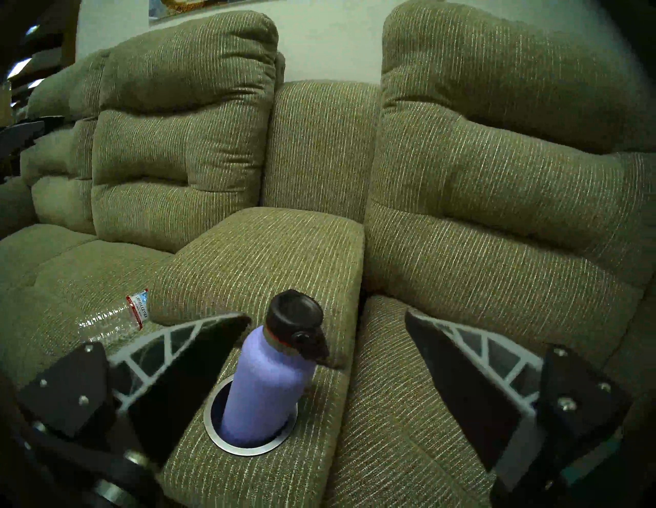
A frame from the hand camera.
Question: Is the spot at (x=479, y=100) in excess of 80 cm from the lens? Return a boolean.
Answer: False

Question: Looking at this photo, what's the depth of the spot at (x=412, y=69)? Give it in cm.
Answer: 46.4 cm

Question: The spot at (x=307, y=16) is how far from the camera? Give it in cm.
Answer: 74.1 cm

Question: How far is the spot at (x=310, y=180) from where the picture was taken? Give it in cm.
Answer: 65.8 cm

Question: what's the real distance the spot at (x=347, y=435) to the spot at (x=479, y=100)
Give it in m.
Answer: 0.608 m

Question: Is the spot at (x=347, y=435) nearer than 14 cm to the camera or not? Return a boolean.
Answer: False

